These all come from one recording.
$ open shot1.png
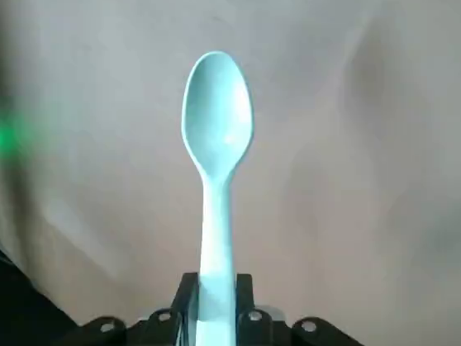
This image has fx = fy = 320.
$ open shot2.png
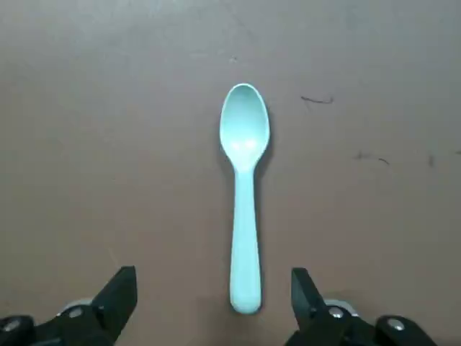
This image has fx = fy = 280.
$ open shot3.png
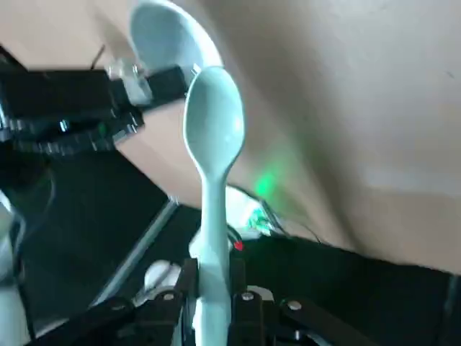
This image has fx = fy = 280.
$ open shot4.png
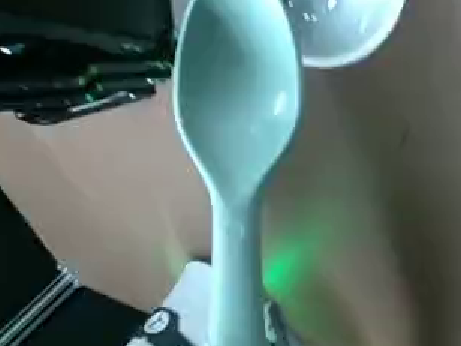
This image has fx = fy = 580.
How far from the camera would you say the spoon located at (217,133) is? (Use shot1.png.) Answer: around 14.6 centimeters
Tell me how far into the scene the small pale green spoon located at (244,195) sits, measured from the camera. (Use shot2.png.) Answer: around 18.4 centimeters
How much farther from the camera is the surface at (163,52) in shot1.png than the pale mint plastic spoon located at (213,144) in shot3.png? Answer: 6.7 centimeters
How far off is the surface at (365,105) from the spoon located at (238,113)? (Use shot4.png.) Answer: around 33.9 centimeters
